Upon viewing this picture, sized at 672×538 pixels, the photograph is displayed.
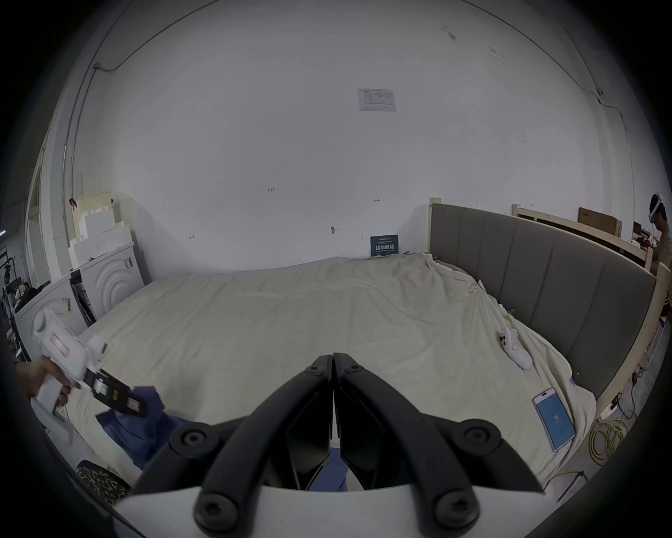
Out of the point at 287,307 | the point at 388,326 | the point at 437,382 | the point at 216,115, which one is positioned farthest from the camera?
the point at 216,115

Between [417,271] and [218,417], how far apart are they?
88.0 cm

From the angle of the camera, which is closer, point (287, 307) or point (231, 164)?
point (287, 307)

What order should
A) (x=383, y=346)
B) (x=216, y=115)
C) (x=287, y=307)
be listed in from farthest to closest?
(x=216, y=115) > (x=287, y=307) > (x=383, y=346)

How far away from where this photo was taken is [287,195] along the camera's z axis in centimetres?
107.8

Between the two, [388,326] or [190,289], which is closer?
[388,326]

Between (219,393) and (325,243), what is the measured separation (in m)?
0.965

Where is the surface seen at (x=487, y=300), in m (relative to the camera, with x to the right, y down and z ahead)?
(0.496, 0.102, 0.529)

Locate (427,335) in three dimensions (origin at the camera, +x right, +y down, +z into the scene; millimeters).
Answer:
(243, 175, 480)

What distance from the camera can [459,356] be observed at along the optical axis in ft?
1.283

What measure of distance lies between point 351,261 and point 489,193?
1121mm

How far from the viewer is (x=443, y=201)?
3.638 feet

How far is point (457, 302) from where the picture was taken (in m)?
0.579

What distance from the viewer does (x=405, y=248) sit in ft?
3.973

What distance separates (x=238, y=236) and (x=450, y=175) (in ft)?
4.621

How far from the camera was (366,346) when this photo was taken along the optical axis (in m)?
0.484

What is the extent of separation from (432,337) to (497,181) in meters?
1.358

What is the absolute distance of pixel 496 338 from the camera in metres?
0.398

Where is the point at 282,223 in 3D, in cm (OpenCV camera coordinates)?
(-32.0, -27.2, 113.4)

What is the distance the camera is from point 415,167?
103.6 centimetres

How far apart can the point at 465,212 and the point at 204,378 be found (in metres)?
1.078

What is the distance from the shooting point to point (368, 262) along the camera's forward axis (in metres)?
1.065

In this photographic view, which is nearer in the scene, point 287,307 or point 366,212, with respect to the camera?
point 287,307
